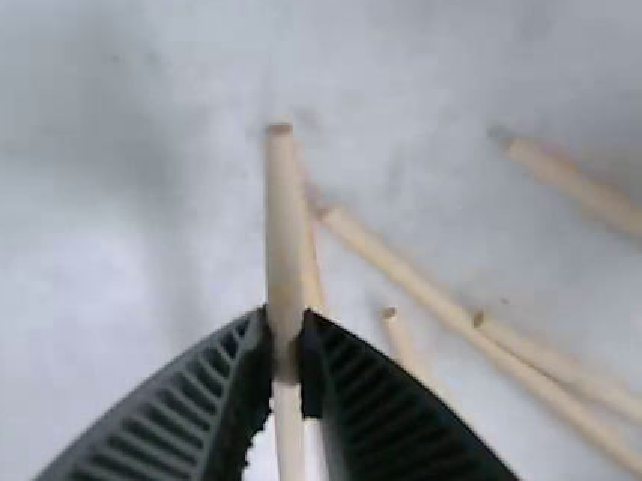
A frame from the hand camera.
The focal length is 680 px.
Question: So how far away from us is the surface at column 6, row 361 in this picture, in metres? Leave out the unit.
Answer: 0.176

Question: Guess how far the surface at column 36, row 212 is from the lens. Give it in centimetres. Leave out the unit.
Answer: 15.6

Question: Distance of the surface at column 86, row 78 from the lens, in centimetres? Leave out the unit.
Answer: 14.2

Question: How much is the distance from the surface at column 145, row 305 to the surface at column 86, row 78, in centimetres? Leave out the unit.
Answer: 5.7

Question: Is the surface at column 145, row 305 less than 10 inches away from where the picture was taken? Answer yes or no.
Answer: yes

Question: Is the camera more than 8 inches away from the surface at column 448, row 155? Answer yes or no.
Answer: no

